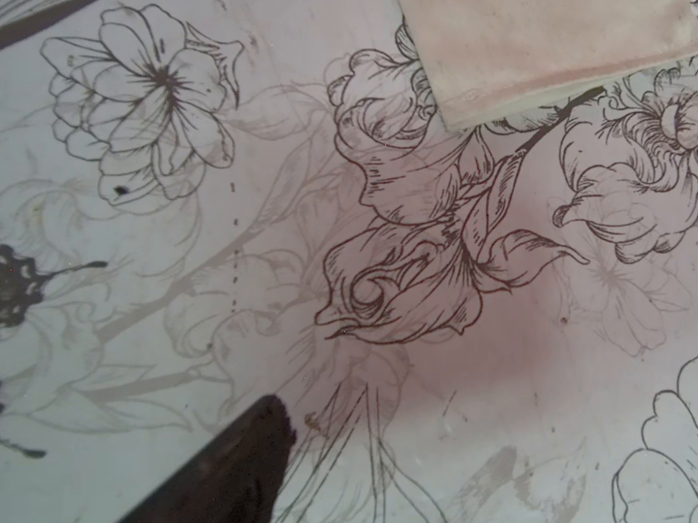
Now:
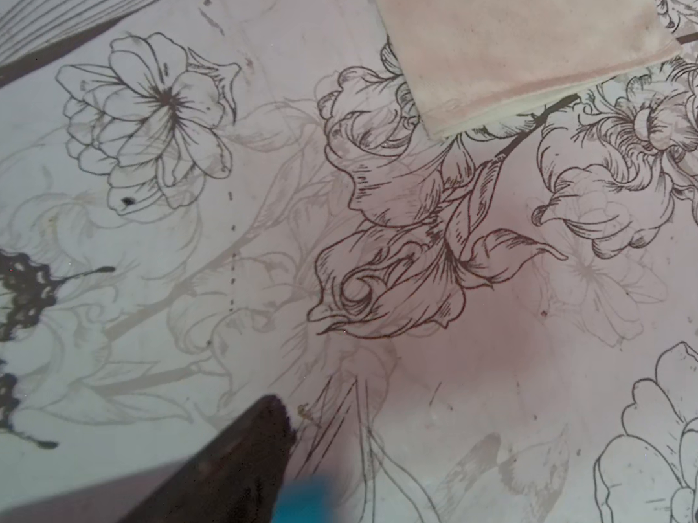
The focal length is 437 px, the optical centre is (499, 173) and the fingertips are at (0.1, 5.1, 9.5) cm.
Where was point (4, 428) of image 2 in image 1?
out of view
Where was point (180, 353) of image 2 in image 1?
[179, 357]
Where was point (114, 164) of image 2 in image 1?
[105, 149]
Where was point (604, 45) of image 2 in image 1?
[633, 35]
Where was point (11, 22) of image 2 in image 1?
out of view
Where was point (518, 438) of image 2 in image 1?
[535, 451]
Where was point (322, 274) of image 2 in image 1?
[331, 274]
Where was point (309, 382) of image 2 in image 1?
[317, 389]
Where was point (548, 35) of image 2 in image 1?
[574, 22]
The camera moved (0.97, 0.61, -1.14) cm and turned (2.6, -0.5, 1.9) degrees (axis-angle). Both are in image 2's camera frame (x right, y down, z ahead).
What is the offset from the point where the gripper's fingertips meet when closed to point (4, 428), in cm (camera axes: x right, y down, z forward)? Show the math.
Same point in image 1: out of view, so can't triangulate
Depth by eye ~ 12.4 cm
Right of the camera ~ -14.1 cm
Down from the camera ~ 6.8 cm
Offset = (right, down, depth) - fingertips = (-14.1, 6.8, 12.4) - (0.1, 5.1, 9.5) = (-14.2, 1.7, 2.9) cm
Would the fingertips close on that exact spot? no
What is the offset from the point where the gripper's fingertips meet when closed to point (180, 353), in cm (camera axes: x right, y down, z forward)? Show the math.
Same point in image 1: (179, 357)
Lens distortion: small
With the camera's turn undone = (179, 357) rotated by (-2.6, 0.5, -1.9) degrees = (185, 390)
Shift in y = 390 - 353 = 37 px
Pixels from centre = 390 - 173 = 217 px
Depth = (focal length * move down - pixels from centre * move ahead) / shift = (437 * 0.61 - 217 * (-1.14)) / 37 = (266.57 - (-247.38)) / 37 = 513.95 / 37 = 13.9 cm
Right of the camera ~ -10.2 cm
Down from the camera ~ 5.4 cm
Offset = (right, down, depth) - fingertips = (-10.2, 5.4, 13.9) - (0.1, 5.1, 9.5) = (-10.3, 0.3, 4.4) cm
Would the fingertips close on that exact spot? no
